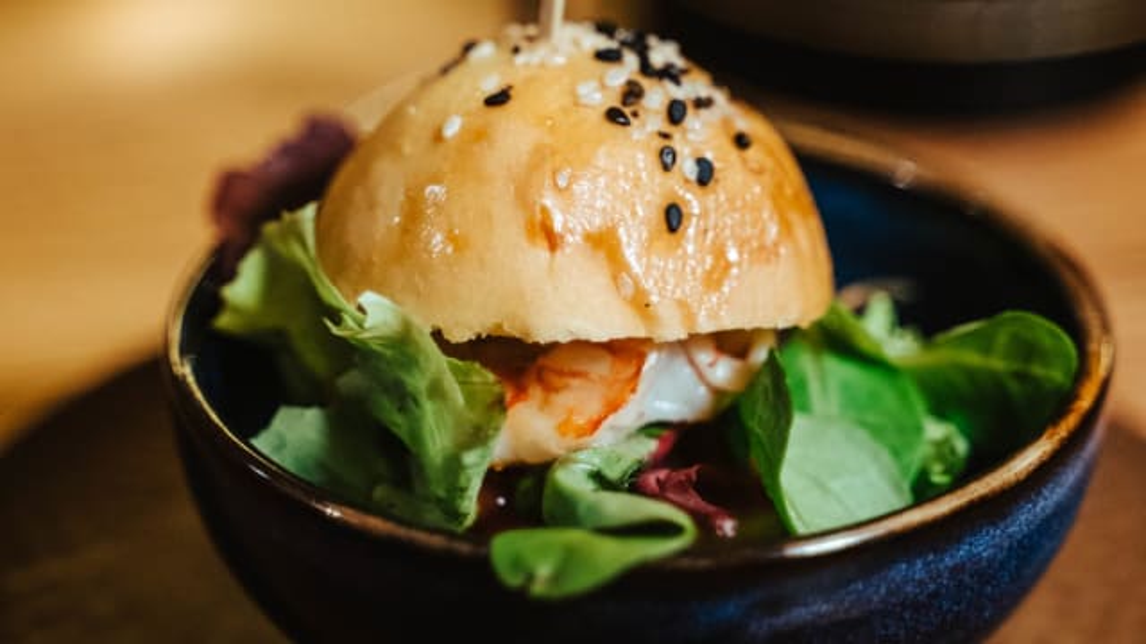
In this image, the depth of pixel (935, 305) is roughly 313 mm.
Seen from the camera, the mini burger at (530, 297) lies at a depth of 241 mm.
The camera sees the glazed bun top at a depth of 245 mm.
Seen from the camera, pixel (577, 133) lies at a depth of 251 mm.
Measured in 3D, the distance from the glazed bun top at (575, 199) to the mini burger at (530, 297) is 14 mm.
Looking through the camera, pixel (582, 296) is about 242 mm away.
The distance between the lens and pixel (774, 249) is 256 mm.
